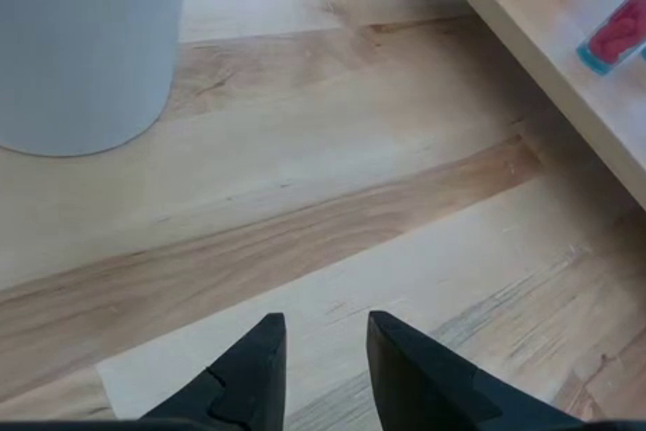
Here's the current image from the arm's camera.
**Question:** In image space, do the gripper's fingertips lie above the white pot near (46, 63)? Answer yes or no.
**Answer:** No.

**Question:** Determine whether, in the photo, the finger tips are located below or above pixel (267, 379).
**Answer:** Above.

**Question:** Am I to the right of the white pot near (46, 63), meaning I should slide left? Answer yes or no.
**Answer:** Yes.

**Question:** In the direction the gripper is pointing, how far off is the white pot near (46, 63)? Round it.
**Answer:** 4 centimeters.

